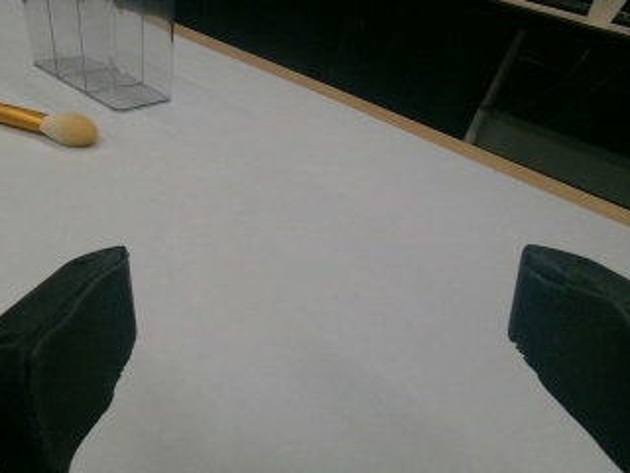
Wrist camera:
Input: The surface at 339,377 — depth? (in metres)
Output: Roughly 0.188m
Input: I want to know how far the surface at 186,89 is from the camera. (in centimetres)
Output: Roughly 40.2cm
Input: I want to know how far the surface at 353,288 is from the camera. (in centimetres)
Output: Roughly 23.6cm
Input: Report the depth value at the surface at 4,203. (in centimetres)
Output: Roughly 22.0cm
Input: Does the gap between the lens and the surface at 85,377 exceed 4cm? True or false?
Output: True
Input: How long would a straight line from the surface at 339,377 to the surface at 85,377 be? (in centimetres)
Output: Roughly 13.7cm
